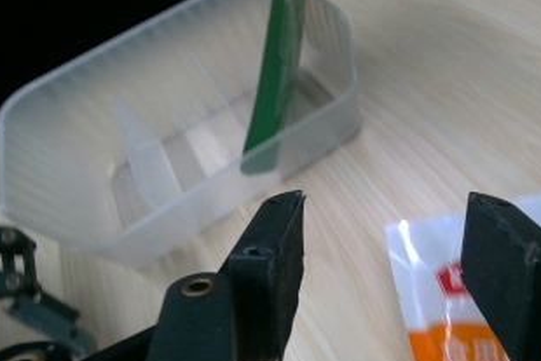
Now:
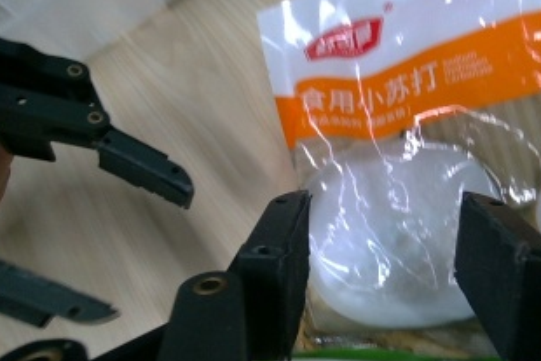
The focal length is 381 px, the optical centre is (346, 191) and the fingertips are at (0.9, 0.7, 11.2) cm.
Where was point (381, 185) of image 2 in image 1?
out of view
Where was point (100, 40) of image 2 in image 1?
[217, 214]
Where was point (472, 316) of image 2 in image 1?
out of view
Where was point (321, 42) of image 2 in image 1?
[454, 271]
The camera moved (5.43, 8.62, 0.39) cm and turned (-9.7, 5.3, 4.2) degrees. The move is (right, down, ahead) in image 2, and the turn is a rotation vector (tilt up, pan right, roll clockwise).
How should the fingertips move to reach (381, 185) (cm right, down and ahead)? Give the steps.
In image 1: out of view, so can't triangulate
Depth by eye ≈ 16.6 cm
Right of the camera = (x − centre x) × depth / focal length = (381 − 346) × 16.6 / 381 = 1.5 cm
Down from the camera = (y − centre y) × depth / focal length = (185 − 191) × 16.6 / 381 = -0.3 cm
Offset = (right, down, depth) − fingertips = (1.5, -0.3, 16.6) − (0.9, 0.7, 11.2) = (0.6, -1.0, 5.4) cm
Between the fingers? no
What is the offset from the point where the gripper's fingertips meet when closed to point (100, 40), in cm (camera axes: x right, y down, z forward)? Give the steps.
In image 1: (217, 214)
Lens distortion: small
With the camera's turn undone = (217, 214) rotated by (9.7, -5.3, -4.2) degrees = (176, 160)
Shift in y = 160 − 40 = 120 px
Pixels from centre = 160 − 191 = -31 px
Depth = (focal length × move down − pixels from centre × move ahead) / shift = (381 × 8.62 − (-31) × 0.39) / 120 = (3284.22 − (-12.09)) / 120 = 3296.31 / 120 = 27.5 cm
Right of the camera ≈ -18.0 cm
Down from the camera ≈ -11.0 cm
Offset = (right, down, depth) − fingertips = (-18.0, -11.0, 27.5) − (0.9, 0.7, 11.2) = (-18.9, -11.7, 16.3) cm
Between the fingers? no
